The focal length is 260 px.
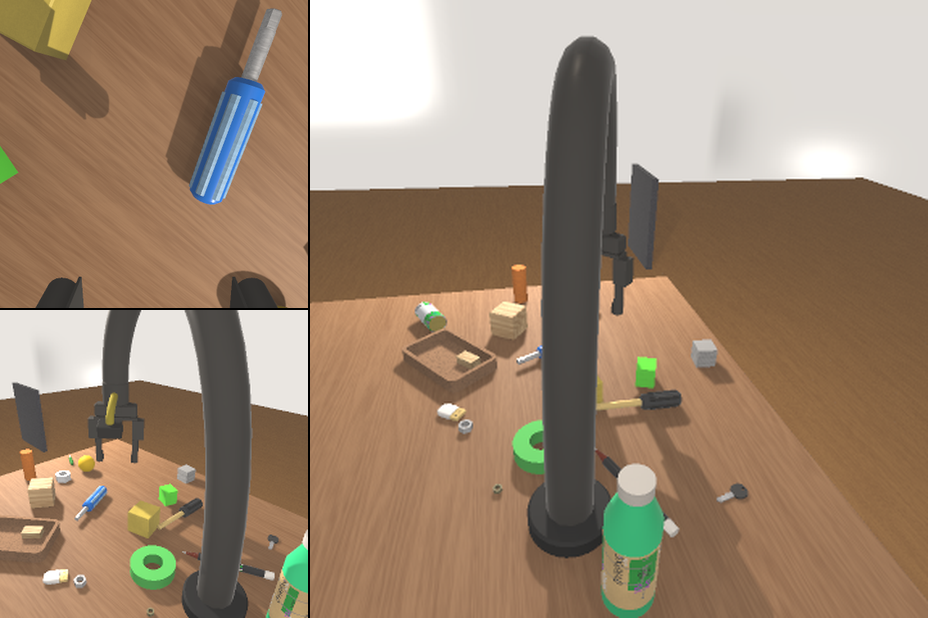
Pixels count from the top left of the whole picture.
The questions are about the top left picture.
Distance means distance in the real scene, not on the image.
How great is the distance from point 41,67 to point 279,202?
0.18 m

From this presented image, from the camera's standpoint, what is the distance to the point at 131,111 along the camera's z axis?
0.17 m

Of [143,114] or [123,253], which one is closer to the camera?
[143,114]

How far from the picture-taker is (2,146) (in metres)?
0.18

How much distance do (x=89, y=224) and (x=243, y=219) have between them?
11.1 centimetres

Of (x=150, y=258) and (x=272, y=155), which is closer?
(x=272, y=155)

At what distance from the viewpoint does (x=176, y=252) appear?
0.19 meters

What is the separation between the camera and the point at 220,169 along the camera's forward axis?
0.15 metres

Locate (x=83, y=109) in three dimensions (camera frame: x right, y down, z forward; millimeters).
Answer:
(-46, -29, 169)

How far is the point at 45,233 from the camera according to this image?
0.629 feet

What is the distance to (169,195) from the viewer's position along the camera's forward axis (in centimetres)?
18.3

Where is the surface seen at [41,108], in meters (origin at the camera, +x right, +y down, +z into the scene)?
(-0.073, -0.029, 0.169)

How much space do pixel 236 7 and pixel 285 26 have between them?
3.2 centimetres

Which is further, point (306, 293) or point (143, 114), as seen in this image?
point (306, 293)

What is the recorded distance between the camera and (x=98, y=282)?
20.2 cm

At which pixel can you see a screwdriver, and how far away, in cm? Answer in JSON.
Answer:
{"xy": [233, 121], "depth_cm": 14.7}

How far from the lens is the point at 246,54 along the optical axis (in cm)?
15.9
